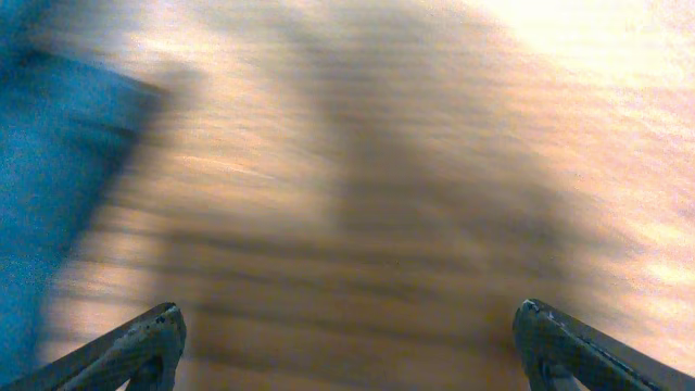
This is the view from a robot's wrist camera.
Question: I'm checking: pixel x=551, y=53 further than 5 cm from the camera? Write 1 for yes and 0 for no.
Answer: 1

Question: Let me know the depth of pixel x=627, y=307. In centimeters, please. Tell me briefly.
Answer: Pixel x=627, y=307 is at a depth of 10.0 cm.

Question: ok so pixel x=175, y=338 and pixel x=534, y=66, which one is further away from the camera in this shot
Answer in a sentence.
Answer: Of pixel x=175, y=338 and pixel x=534, y=66, the one with the larger depth is pixel x=534, y=66.

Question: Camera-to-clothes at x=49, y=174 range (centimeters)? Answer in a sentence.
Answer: The camera is separated from the clothes at x=49, y=174 by 11.6 cm.

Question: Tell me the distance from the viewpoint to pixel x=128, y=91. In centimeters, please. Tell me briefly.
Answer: The picture puts pixel x=128, y=91 at a depth of 12.3 cm.

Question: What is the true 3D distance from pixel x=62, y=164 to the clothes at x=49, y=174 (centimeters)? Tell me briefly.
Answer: Pixel x=62, y=164 and the clothes at x=49, y=174 are 0.5 cm apart.

